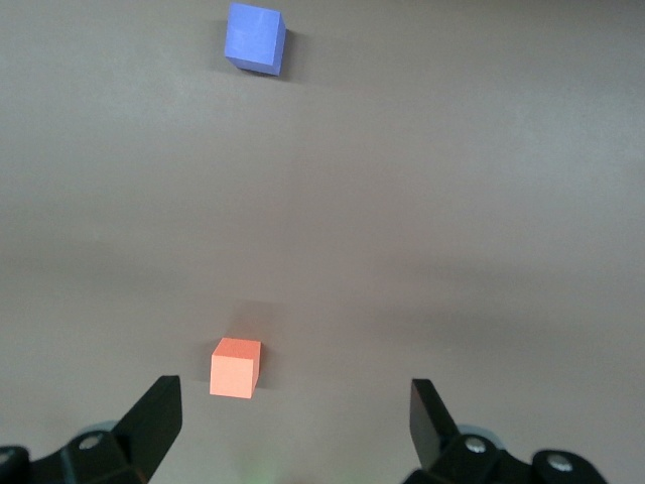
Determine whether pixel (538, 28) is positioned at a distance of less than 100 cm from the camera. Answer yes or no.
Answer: Yes.
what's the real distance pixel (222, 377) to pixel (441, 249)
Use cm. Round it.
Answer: Around 37 cm.
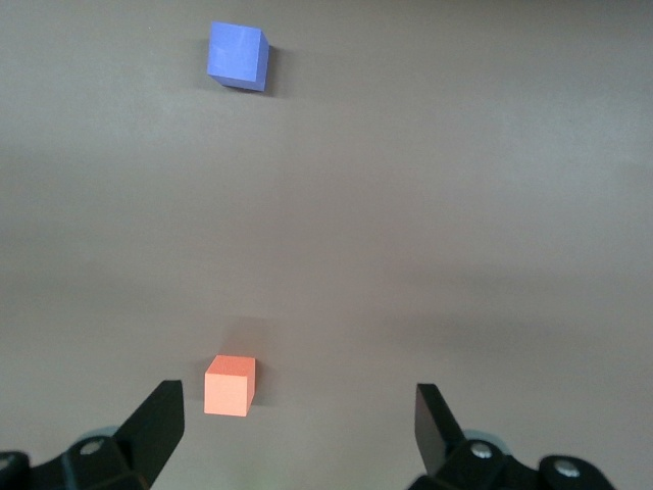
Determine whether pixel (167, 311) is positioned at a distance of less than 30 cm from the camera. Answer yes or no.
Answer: No.
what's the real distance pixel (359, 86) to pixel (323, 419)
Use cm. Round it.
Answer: Around 50 cm.
